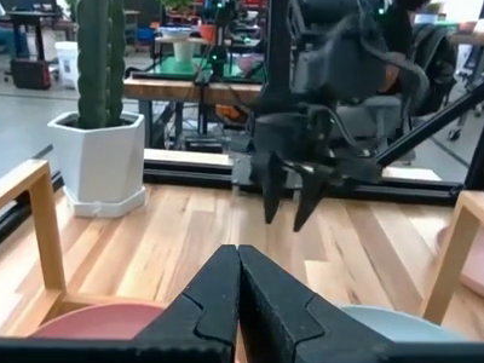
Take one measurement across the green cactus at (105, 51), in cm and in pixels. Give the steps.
Physical size ≈ 6.3 cm
Edges: (79, 51), (124, 51)
Apparent size = 124 - 79 = 45 px
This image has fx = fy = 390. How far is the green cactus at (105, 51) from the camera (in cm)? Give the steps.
Depth = focal length · physical size / apparent size = 390 · 6.3 / 45 = 54.6 cm
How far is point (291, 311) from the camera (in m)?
0.067
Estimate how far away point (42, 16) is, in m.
4.362
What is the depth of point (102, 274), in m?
0.481
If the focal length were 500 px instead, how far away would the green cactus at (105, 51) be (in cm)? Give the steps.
Depth = focal length · physical size / apparent size = 500 · 6.3 / 45 = 70.0 cm
